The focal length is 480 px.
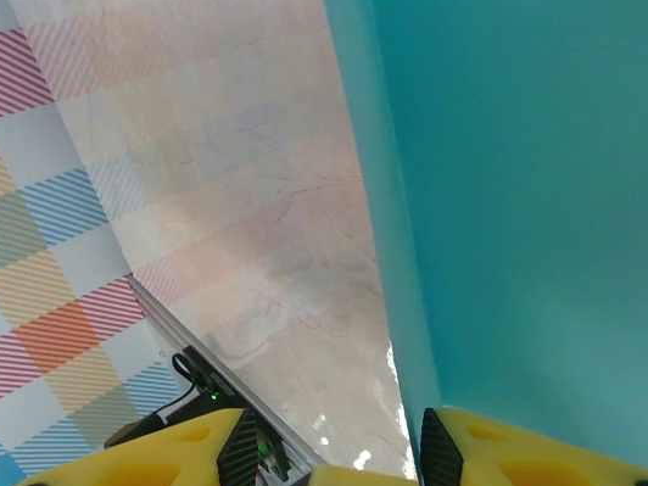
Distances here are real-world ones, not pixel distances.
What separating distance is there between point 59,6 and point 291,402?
0.359 meters

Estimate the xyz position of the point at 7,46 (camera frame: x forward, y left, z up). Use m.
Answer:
(0.568, 0.372, 0.231)

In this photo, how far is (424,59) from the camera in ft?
0.430

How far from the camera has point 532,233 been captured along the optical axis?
5.06 inches

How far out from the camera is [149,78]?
0.295m

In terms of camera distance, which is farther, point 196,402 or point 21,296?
point 21,296

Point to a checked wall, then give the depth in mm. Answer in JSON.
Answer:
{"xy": [20, 262], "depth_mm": 633}

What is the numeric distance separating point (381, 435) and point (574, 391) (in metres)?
0.144

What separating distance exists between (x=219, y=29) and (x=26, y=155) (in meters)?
0.519

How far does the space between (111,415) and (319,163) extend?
0.751 metres

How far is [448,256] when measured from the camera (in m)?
0.158

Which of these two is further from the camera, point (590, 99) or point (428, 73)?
point (428, 73)

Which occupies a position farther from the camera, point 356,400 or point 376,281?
point 356,400

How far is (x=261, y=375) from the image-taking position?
0.399 metres

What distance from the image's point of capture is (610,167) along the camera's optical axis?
0.105 m

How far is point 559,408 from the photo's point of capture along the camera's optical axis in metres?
0.149

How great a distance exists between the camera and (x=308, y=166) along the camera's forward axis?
0.660 feet

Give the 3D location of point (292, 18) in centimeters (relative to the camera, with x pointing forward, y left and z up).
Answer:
(16.7, 1.1, 7.8)

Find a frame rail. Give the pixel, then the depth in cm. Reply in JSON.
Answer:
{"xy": [232, 376], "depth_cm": 48.8}
